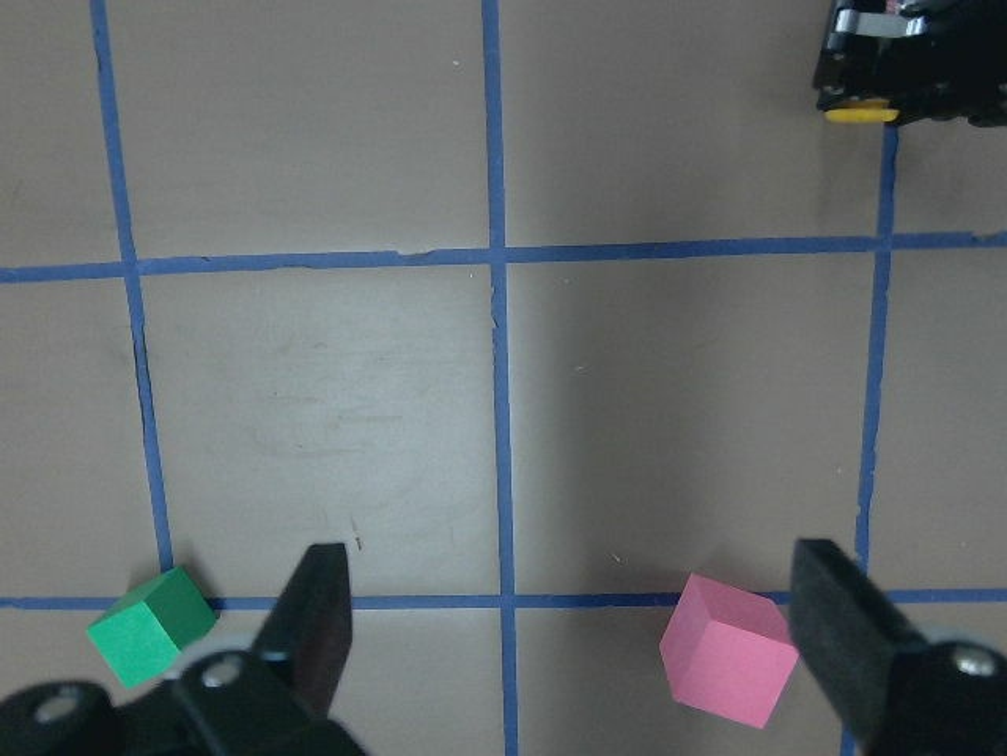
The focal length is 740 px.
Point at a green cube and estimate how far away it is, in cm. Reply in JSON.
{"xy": [162, 615], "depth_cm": 47.5}
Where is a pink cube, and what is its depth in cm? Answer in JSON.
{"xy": [729, 654], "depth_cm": 44.4}
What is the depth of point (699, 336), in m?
0.470
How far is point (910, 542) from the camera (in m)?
0.491
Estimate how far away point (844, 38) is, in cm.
32.9
